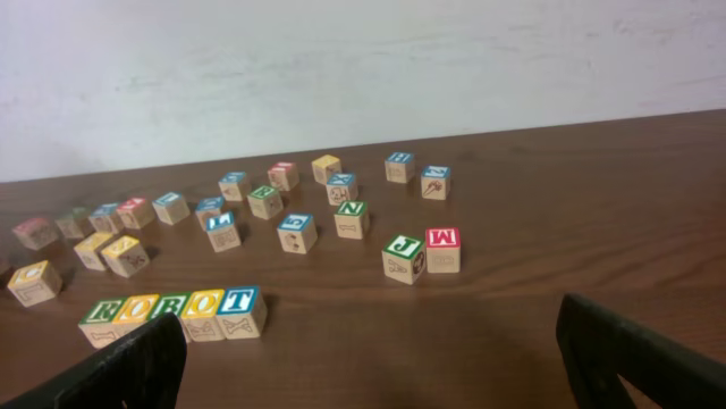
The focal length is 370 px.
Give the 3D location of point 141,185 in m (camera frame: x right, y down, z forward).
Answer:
(-0.361, -0.028, 0.605)

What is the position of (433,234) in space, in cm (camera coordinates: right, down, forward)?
(6.9, 2.9, 34.2)

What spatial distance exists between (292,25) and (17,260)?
0.473 m

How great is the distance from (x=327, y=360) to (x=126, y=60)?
1.858ft

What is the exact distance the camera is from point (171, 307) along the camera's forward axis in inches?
12.13

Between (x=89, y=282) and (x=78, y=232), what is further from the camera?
(x=78, y=232)

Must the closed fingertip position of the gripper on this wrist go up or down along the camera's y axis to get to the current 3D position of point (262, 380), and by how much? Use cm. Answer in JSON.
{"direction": "down", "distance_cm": 9.7}

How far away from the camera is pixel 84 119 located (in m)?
0.630

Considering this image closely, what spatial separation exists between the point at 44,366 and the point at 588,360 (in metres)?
0.407

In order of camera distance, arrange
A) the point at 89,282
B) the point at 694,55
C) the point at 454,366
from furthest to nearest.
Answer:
the point at 694,55
the point at 89,282
the point at 454,366

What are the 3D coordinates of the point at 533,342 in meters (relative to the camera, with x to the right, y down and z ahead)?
(0.128, 0.103, 0.269)

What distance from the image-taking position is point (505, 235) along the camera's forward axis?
1.232 ft

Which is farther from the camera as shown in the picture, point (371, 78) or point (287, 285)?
point (371, 78)

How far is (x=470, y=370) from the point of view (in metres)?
0.257

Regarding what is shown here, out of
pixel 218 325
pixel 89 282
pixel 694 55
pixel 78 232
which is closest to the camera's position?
pixel 218 325

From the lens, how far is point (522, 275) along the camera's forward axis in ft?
1.068

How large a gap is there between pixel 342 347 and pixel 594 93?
53.5cm

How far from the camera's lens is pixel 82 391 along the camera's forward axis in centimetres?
6.1

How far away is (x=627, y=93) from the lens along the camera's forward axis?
551 mm

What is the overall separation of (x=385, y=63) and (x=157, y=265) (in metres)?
0.410

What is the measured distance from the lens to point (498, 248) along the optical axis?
1.181 feet

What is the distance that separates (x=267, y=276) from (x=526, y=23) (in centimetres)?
48.1

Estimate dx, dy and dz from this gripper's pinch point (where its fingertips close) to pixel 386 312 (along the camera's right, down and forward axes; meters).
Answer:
(0.023, 0.058, 0.216)

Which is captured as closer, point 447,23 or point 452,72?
point 447,23

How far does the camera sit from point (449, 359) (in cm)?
26.7

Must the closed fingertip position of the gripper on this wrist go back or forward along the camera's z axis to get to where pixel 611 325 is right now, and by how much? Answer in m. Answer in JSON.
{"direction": "back", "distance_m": 0.021}

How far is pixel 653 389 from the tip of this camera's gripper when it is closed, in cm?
6.0
